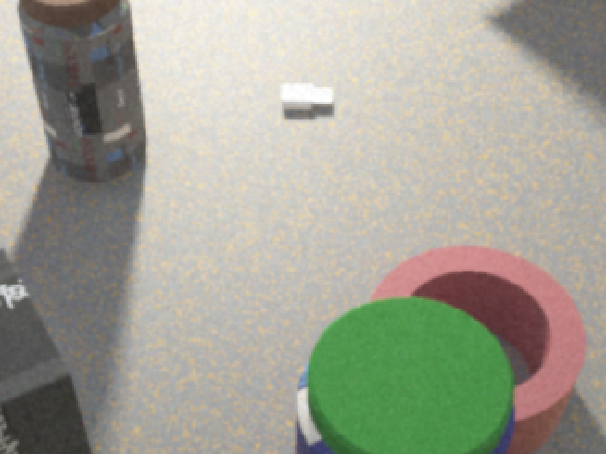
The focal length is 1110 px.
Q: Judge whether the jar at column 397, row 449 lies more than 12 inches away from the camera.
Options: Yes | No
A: Yes
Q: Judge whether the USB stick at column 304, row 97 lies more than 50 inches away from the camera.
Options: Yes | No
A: No
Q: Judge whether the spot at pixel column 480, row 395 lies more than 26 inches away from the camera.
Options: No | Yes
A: No
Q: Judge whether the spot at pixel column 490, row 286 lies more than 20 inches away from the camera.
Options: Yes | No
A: Yes
